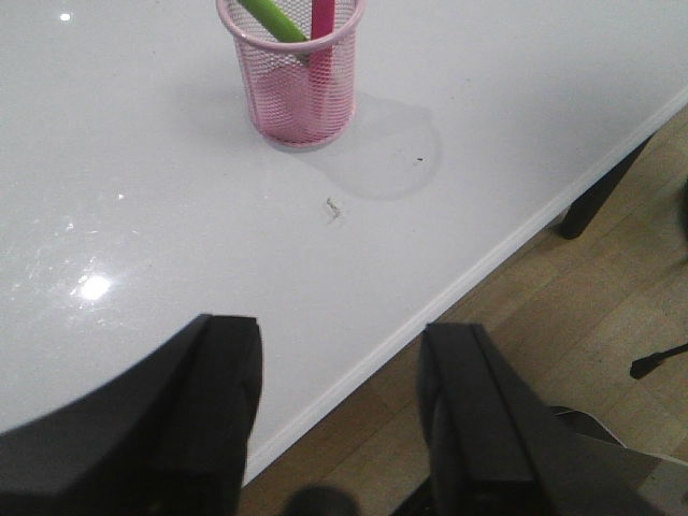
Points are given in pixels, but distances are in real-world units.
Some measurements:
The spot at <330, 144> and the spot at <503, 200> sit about 13 cm from each other.
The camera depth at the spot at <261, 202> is 36 cm.
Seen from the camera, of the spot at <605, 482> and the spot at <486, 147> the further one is the spot at <486, 147>.
